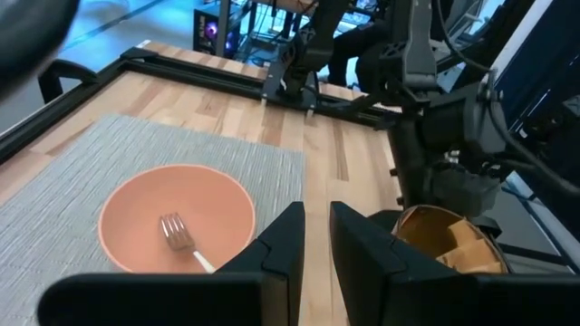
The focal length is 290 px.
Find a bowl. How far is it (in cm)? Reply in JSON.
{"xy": [190, 190], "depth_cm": 35.6}
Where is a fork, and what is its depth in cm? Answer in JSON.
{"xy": [179, 240], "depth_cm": 32.5}
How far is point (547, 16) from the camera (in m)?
2.328
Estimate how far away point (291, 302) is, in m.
0.063
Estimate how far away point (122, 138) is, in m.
0.472
